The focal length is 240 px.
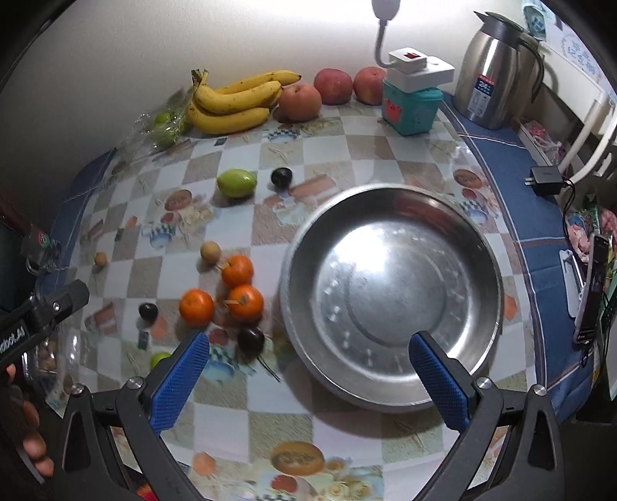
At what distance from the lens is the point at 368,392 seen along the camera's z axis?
18.7 centimetres

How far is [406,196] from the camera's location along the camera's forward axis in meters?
0.250

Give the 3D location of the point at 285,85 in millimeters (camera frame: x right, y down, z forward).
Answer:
(-41, -334, 344)

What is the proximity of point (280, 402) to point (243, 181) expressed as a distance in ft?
0.860

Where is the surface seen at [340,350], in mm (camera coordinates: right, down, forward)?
(33, 84, 223)

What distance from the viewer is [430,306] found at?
22.8 cm

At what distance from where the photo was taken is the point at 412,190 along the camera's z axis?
0.245 meters

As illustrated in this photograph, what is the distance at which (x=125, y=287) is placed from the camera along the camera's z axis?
10.98 inches

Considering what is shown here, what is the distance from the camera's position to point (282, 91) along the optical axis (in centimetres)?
35.2

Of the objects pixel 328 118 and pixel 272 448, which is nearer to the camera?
pixel 272 448

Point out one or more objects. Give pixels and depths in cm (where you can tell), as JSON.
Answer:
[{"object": "steel flask", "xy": [495, 73]}, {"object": "bananas", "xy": [235, 102], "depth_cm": 32.1}, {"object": "steel bowl", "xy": [391, 397], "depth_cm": 18.1}, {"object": "dark plum-like fruit", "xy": [250, 338], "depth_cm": 22.0}, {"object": "teal box", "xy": [411, 107], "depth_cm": 27.1}, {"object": "small tan fruit", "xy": [211, 252], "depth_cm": 25.9}]

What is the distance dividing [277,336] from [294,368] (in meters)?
0.037

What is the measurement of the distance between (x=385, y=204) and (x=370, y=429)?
247mm

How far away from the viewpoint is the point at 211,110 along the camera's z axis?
33.5 cm

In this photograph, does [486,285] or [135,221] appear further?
[135,221]

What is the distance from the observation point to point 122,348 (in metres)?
0.243

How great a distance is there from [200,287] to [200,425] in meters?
0.167
